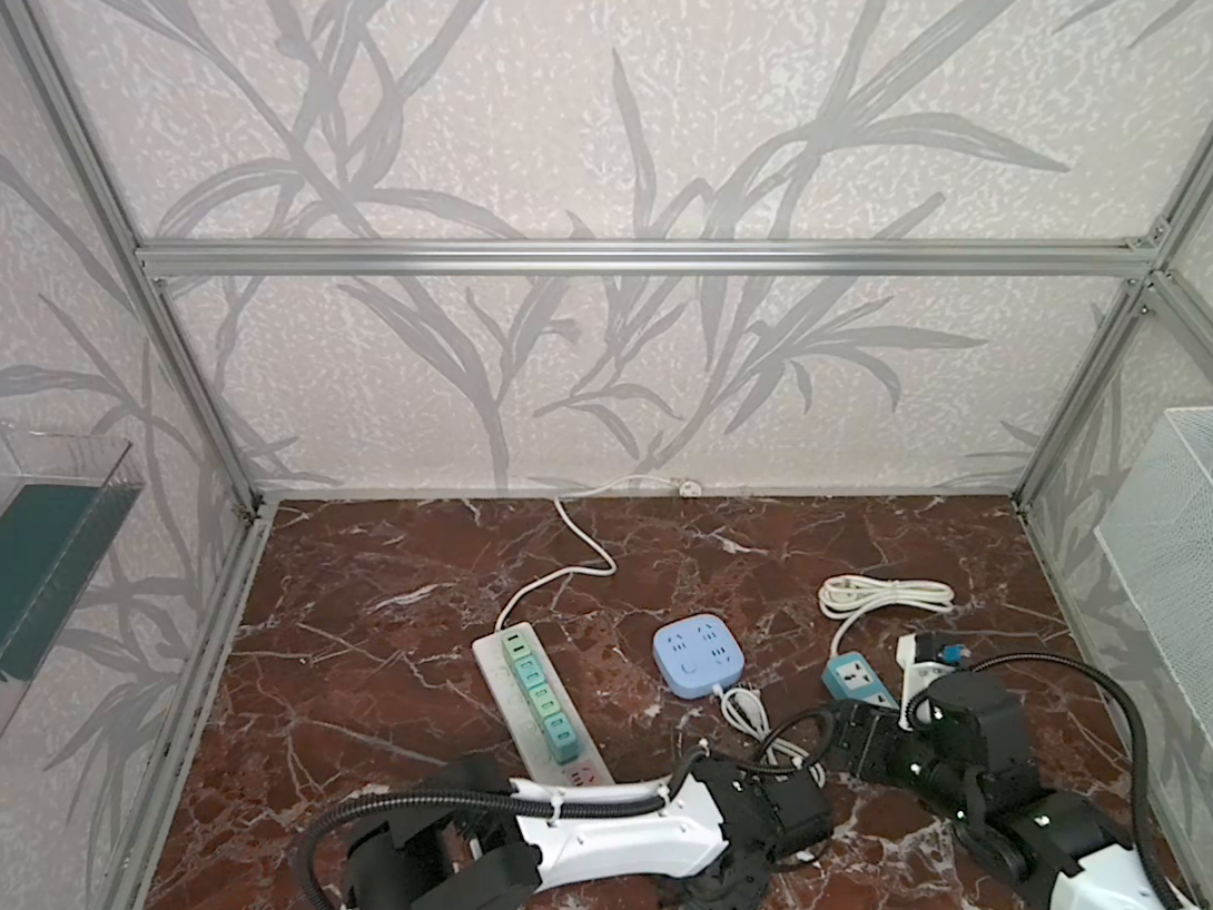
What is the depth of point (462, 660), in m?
1.061
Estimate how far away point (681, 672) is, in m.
1.016
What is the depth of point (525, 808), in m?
0.516
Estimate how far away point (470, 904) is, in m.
0.464
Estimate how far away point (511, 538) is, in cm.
120.0
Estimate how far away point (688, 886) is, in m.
0.745
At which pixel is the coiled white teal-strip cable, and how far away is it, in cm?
(845, 596), 109.9 cm
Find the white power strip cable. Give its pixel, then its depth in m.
(570, 574), 1.146 m
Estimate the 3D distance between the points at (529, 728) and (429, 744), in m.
0.127
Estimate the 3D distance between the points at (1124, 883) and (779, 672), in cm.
53.4
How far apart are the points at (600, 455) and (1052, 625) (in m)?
0.675
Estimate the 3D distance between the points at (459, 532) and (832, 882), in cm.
69.2
